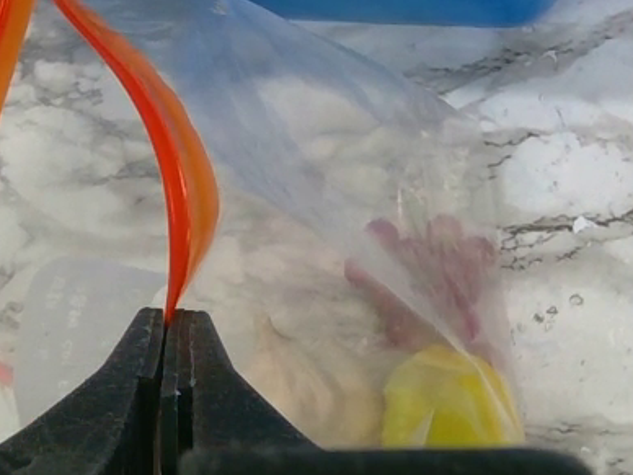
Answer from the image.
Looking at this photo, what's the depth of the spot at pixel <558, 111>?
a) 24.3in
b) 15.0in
b) 15.0in
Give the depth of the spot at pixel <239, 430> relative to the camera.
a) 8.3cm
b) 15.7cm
a) 8.3cm
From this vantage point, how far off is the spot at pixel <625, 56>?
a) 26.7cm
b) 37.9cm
b) 37.9cm
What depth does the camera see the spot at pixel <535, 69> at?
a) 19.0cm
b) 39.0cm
b) 39.0cm
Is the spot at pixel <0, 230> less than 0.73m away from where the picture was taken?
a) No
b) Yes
b) Yes
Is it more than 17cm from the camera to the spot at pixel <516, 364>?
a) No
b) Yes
b) Yes
